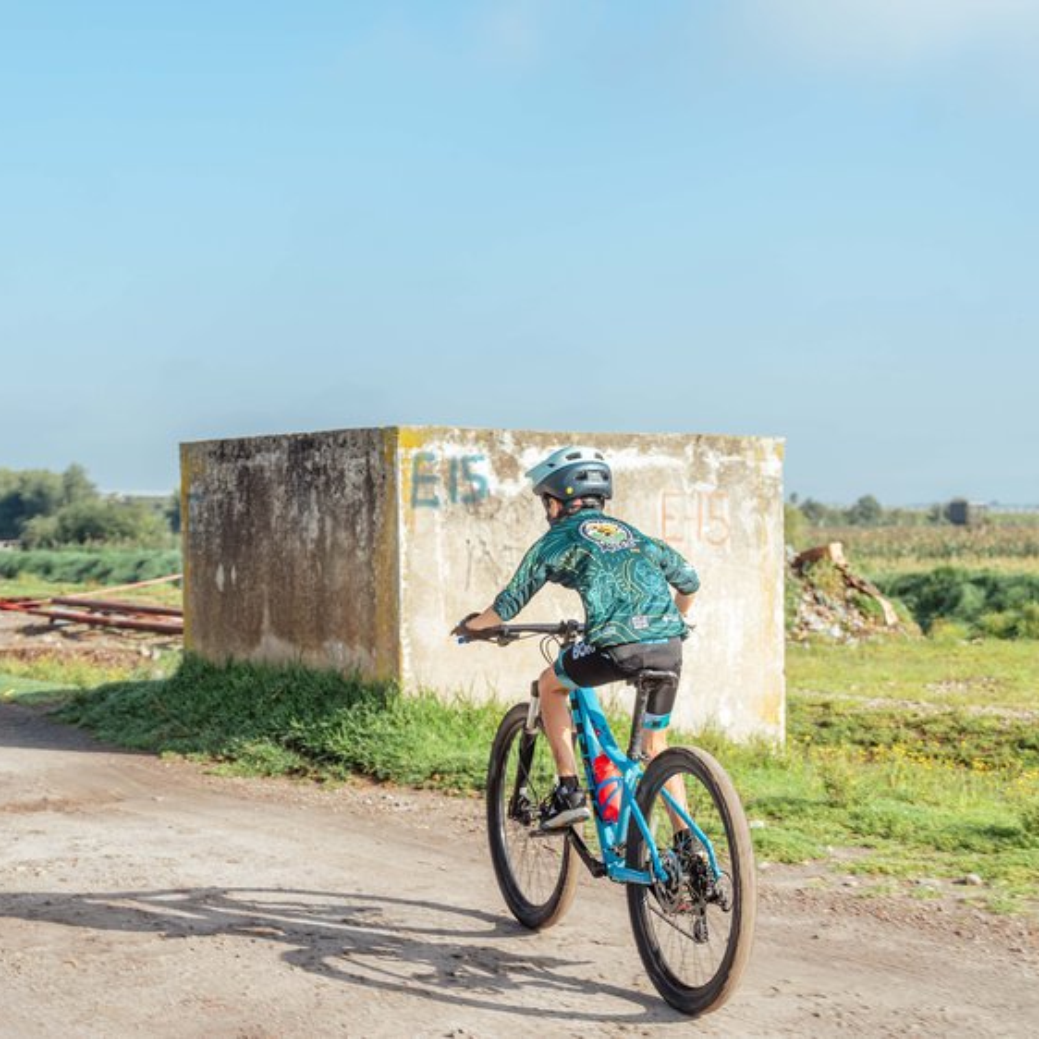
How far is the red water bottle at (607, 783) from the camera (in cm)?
569.5
